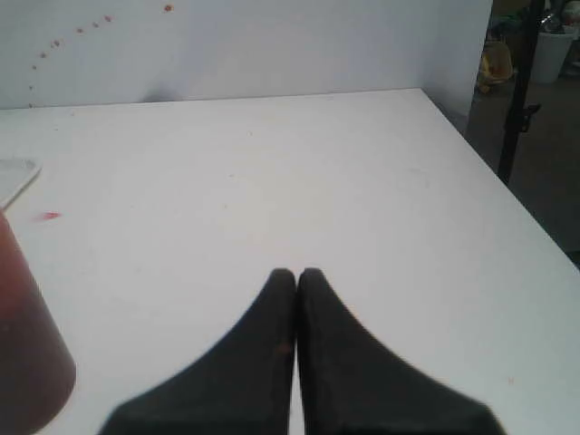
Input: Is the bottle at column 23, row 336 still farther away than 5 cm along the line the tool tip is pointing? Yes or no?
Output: Yes
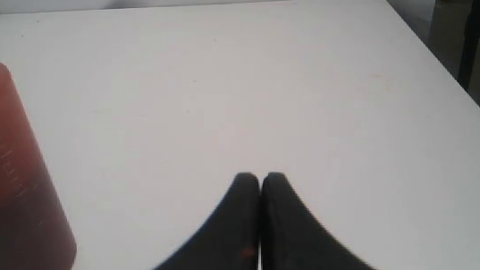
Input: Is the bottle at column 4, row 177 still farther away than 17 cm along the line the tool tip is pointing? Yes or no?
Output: No
